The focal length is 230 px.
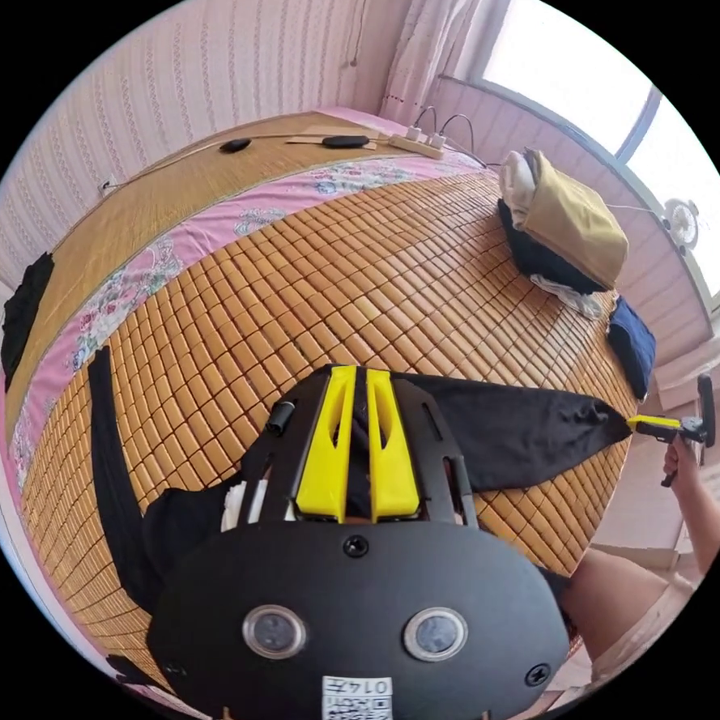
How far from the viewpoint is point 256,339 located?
0.847 feet

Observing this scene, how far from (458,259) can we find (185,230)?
50.6cm

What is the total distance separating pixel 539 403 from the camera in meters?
0.257

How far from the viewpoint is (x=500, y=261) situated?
367 mm

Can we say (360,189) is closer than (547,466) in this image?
No

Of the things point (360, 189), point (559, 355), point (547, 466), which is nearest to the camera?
point (547, 466)

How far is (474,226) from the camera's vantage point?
1.315ft

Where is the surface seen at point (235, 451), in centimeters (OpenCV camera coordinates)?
(-13.3, 9.6, 21.0)

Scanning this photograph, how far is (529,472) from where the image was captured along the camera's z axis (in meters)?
0.216

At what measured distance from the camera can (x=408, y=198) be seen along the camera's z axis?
0.410 meters

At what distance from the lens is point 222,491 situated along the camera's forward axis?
0.190 metres

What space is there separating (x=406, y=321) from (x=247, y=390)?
0.692 feet

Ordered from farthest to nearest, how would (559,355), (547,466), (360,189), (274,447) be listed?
(360,189) → (559,355) → (547,466) → (274,447)

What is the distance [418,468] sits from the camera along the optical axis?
0.069 m

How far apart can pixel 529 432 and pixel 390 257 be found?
1.045ft

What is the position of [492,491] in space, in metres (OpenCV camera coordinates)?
(0.155, 0.153, 0.214)

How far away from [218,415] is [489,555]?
0.264m

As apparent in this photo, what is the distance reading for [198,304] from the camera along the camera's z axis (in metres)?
0.267

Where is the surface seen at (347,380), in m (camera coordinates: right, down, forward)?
(-0.006, 0.010, 0.111)

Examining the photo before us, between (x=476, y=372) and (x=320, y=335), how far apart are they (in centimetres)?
20.3

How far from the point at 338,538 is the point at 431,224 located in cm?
47.1

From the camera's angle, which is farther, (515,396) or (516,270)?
(516,270)

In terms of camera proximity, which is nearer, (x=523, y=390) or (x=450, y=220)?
(x=523, y=390)
